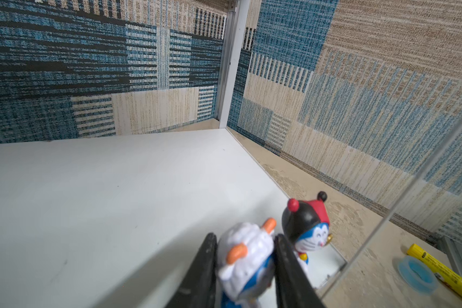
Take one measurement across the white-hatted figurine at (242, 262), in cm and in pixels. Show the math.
Real size ≈ 2.5 cm
Opposite edges: (217, 262), (274, 264)
Apparent size = sqrt((274 - 217)^2 + (264 - 262)^2) = 57 px
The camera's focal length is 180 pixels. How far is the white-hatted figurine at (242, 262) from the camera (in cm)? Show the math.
Distance from the camera = focal length * real size / apparent size = 180 * 2.5 / 57 = 7.9 cm
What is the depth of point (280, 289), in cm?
8.1
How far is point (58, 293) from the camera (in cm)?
8.4
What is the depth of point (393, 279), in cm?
31.6
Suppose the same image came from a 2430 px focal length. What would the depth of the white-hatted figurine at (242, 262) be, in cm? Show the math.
Distance from the camera = focal length * real size / apparent size = 2430 * 2.5 / 57 = 106.6 cm
